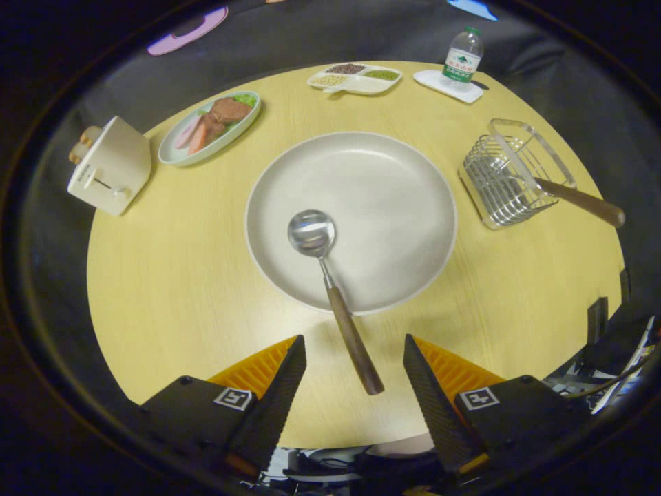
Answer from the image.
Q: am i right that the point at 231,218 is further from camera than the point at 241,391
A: Yes
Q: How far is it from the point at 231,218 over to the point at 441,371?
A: 10.2 inches
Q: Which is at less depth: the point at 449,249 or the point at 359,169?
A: The point at 449,249
